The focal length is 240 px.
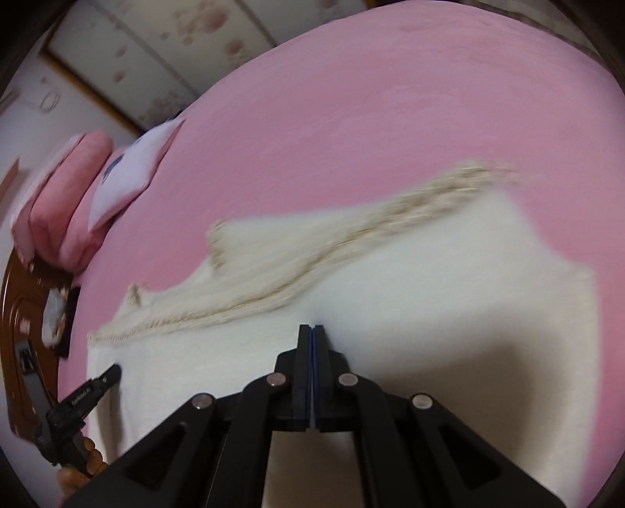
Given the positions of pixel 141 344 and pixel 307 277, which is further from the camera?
pixel 141 344

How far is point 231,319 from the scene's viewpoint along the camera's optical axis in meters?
0.148

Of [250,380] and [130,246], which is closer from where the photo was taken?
[250,380]

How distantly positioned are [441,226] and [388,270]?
35 millimetres

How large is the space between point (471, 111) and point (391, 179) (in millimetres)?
101

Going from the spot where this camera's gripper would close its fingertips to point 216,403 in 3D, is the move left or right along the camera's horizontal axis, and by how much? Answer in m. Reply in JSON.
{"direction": "left", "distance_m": 0.032}

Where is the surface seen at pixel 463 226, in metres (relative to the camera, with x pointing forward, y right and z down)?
(0.099, 0.073, -0.021)

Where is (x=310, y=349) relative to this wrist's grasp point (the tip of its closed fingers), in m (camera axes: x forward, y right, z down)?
(-0.031, -0.002, -0.002)

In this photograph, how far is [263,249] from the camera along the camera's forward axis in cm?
15.5

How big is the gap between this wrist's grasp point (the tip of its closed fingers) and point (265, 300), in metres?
0.036

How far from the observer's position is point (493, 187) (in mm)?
98

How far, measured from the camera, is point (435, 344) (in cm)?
8.7

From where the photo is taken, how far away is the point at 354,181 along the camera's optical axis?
14.8 cm

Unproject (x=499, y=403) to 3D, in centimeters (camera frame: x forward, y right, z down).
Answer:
(6.3, 7.5, 5.4)

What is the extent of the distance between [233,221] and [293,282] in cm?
8.6

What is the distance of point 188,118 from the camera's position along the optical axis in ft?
2.282

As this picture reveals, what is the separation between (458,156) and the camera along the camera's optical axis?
4.62 inches

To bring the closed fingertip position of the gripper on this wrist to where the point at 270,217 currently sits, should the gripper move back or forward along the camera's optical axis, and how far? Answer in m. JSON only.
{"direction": "forward", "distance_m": 0.040}

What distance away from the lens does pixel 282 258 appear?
14.4 centimetres

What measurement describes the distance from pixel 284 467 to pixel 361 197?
15.9 centimetres

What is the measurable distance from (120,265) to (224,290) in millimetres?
381

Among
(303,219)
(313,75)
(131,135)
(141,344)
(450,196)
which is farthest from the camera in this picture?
(131,135)

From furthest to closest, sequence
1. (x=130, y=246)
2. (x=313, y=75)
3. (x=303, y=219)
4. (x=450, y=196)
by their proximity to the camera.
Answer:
(x=130, y=246) → (x=313, y=75) → (x=303, y=219) → (x=450, y=196)

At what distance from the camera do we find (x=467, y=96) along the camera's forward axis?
131 mm

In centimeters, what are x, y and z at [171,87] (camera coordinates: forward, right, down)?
(121.7, -110.2, -141.0)

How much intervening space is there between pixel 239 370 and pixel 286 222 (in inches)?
3.92

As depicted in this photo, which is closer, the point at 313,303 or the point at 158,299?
the point at 313,303
